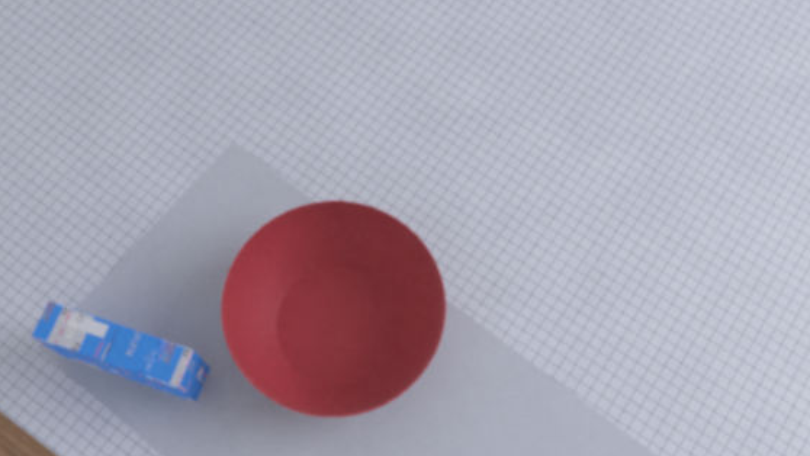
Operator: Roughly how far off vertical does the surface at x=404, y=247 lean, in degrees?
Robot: 24
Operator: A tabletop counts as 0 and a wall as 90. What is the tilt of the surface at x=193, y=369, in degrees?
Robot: 89
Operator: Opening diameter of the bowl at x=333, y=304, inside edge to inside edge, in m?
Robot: 0.175
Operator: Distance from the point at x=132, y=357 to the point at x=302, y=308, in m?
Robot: 0.151
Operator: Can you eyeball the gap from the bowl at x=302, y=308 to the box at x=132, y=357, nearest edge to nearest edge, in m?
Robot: 0.025
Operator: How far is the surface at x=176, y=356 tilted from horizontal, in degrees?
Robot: 0
